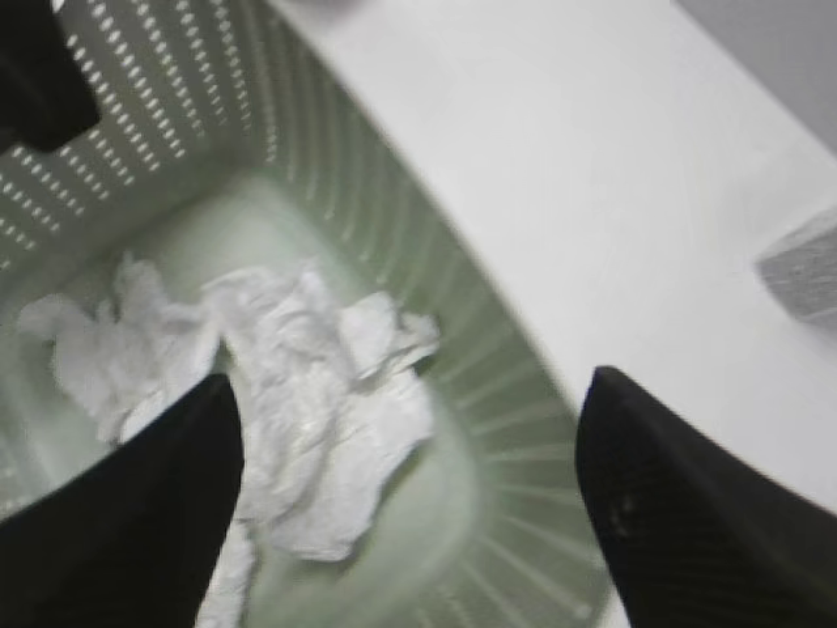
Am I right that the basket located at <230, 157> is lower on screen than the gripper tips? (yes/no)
no

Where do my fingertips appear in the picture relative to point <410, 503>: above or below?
above

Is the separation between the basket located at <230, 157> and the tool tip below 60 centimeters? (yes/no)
yes

